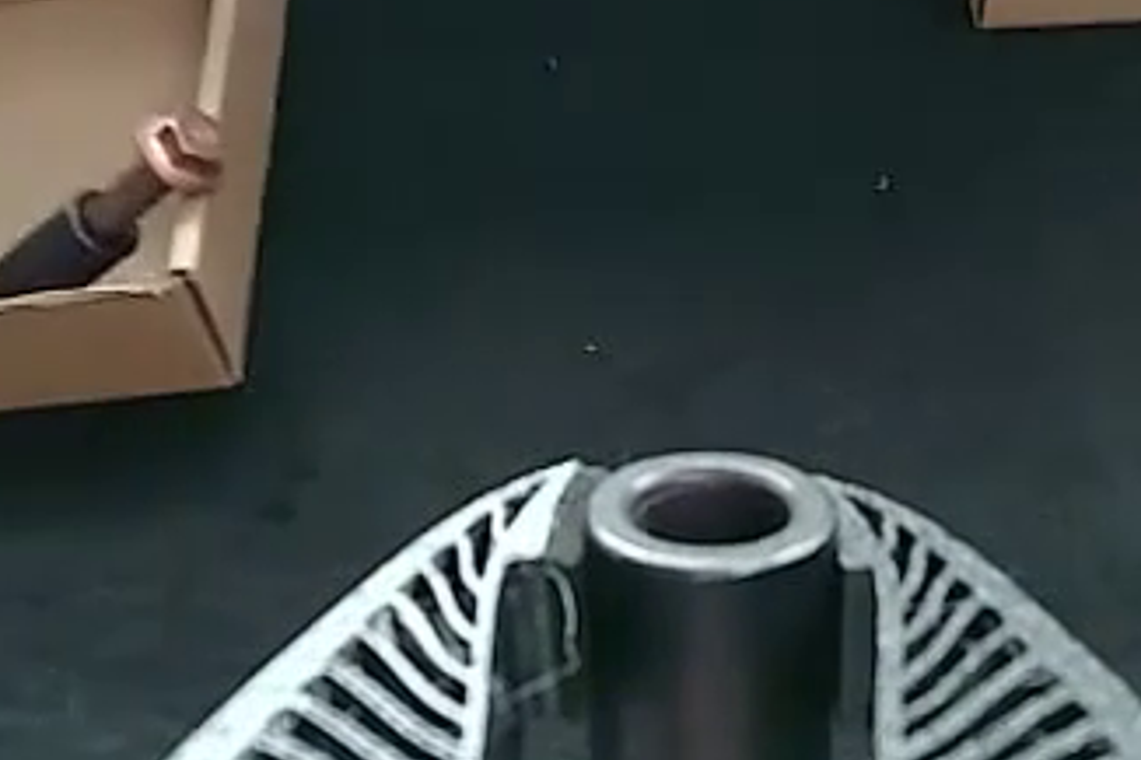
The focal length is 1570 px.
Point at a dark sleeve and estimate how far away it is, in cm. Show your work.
Pixel: (701, 751)
Endpoints: (589, 716), (834, 716)
Size in the image = 834 - 589 = 245 px
Physical size ~ 1.9 cm
Depth = focal length * physical size / size in the image = 1570 * 1.9 / 245 = 12.2 cm
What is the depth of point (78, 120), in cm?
41.6
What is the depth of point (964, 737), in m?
0.099
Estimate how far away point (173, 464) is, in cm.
34.4
